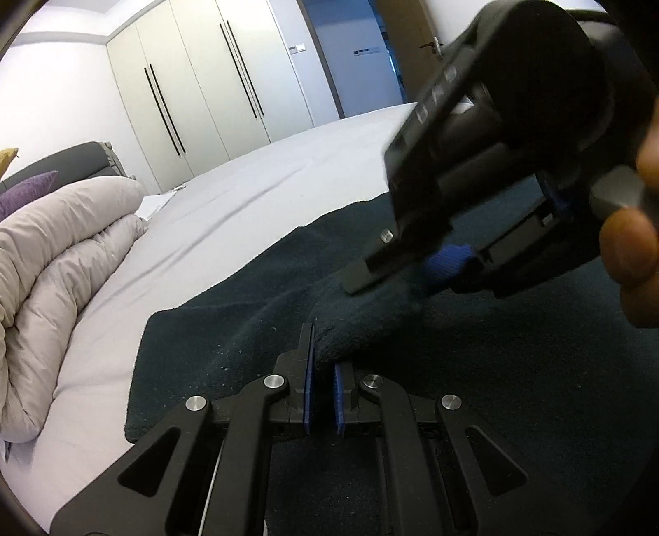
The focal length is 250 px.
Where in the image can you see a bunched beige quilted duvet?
(54, 264)

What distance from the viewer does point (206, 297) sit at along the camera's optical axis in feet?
0.79

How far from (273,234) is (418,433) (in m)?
0.30

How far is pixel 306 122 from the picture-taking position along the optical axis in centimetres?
203.2

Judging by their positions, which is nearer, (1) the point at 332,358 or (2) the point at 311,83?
(1) the point at 332,358

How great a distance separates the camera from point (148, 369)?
0.18m

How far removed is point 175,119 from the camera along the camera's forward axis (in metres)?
1.72

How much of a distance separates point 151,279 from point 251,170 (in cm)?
52.7

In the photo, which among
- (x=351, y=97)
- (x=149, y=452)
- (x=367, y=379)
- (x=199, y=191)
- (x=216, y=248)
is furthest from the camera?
(x=351, y=97)

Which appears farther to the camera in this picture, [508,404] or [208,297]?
[208,297]

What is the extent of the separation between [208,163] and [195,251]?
2101 millimetres

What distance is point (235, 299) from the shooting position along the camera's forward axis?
22.4 cm

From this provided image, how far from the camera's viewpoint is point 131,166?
5.457 feet

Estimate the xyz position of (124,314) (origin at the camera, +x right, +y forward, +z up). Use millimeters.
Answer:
(-301, 293, -71)

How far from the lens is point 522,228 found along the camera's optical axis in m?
0.09

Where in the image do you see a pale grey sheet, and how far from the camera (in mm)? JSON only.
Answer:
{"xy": [246, 215], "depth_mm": 419}

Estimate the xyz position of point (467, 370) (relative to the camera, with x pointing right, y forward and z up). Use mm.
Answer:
(83, 122, -59)

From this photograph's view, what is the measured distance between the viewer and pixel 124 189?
1.951 ft

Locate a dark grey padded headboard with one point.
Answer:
(70, 158)

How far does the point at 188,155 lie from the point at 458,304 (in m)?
2.49
